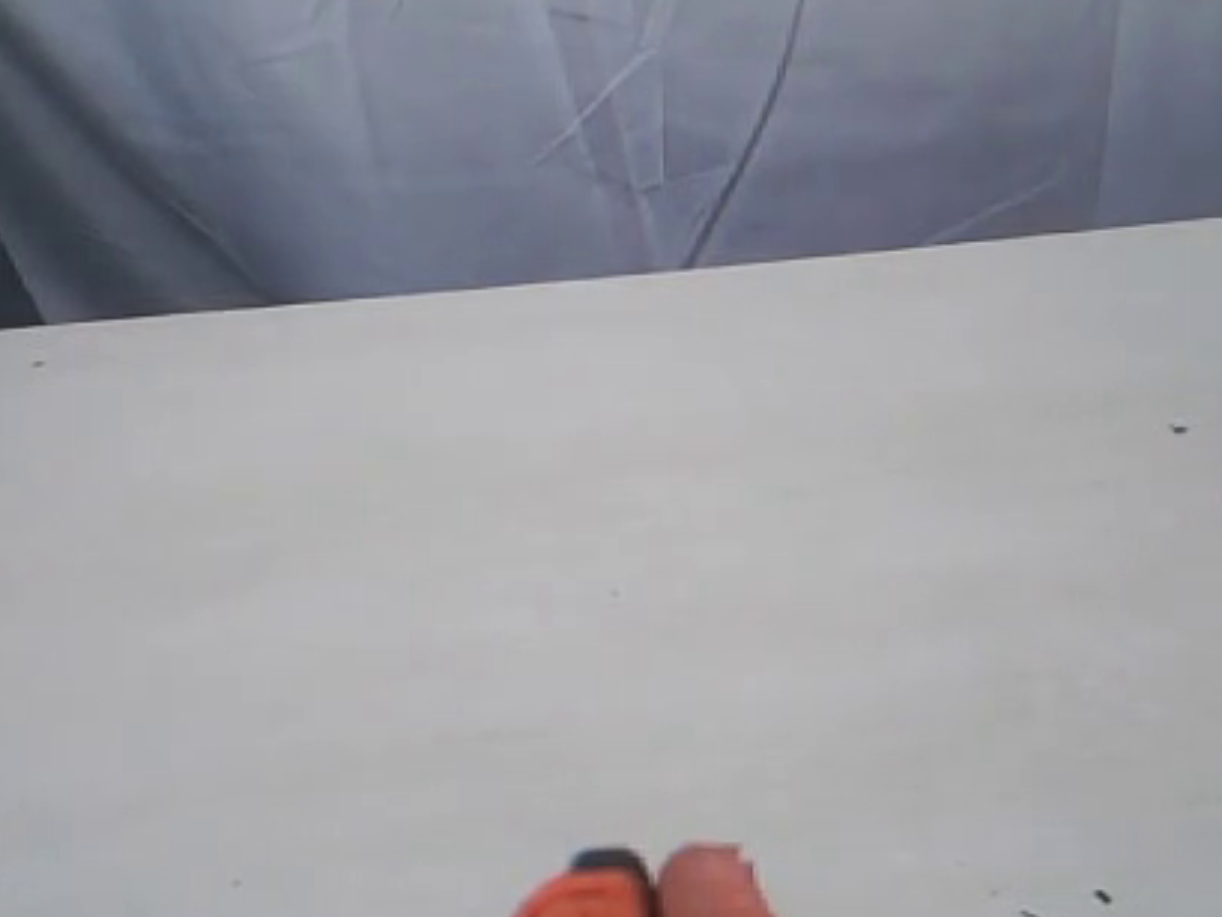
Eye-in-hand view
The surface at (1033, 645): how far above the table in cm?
0.0 centimetres

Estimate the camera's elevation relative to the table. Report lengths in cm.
26.5 centimetres

